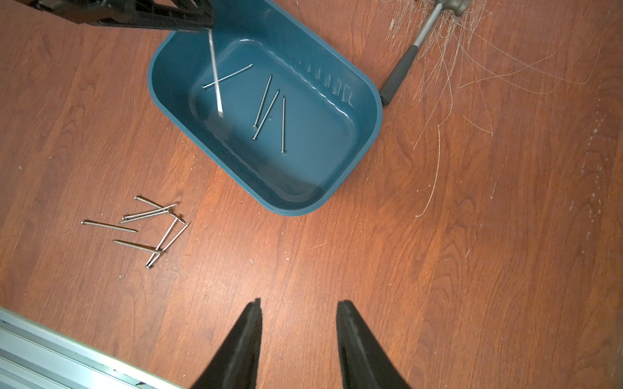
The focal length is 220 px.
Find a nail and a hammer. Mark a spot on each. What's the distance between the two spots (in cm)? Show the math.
Nail: at (85, 222), depth ~ 28.3 cm
Hammer: at (394, 77), depth ~ 27.7 cm
Gap in the image plane ~ 43.4 cm
Depth gap = 28.3 - 27.7 = 0.6 cm
Distance = sqrt(gap in the image plane**2 + depth gap**2) = sqrt(43.4**2 + 0.6**2) = 43.4 cm
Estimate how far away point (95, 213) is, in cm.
28.7
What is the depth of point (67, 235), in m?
0.28
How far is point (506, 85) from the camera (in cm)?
28.3
